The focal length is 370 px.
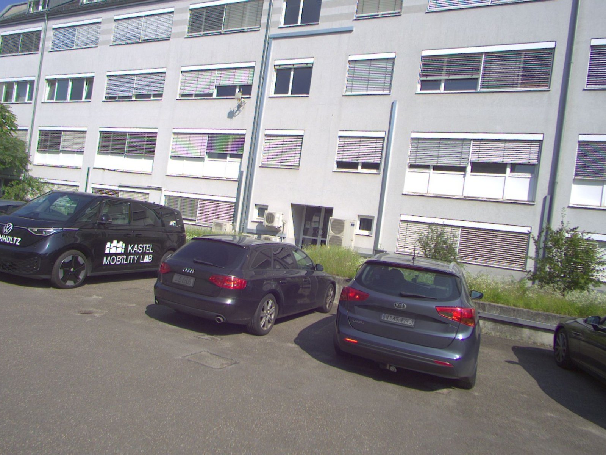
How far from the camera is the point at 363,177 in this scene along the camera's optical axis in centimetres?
1518

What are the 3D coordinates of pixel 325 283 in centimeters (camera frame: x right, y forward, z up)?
(46, 793, -113)

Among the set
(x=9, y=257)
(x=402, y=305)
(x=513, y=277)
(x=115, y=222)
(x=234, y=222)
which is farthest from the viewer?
(x=234, y=222)

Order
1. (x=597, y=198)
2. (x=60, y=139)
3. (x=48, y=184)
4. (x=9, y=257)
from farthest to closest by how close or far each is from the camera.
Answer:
1. (x=60, y=139)
2. (x=48, y=184)
3. (x=597, y=198)
4. (x=9, y=257)

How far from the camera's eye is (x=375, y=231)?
48.7ft

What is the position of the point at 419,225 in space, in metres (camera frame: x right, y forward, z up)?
(4.38, 14.40, 0.09)

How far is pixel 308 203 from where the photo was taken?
1589cm

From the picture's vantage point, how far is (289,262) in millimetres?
6631

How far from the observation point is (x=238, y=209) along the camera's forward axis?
55.6 feet

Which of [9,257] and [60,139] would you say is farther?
[60,139]

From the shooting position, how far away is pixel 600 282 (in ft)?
33.8

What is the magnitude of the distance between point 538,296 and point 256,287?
22.9ft

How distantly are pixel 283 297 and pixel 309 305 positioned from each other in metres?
1.37

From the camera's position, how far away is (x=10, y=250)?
20.9ft

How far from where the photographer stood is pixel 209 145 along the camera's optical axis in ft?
59.2

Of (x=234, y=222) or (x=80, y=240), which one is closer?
(x=80, y=240)

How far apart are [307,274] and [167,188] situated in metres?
13.6

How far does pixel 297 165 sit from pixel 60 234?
35.4 ft

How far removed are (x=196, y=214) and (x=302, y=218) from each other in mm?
5198

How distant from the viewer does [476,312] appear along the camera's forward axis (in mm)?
4346

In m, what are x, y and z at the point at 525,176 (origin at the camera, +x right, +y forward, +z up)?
(7.64, 13.43, 1.70)

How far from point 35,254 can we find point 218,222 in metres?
10.5

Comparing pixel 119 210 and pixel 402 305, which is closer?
pixel 402 305
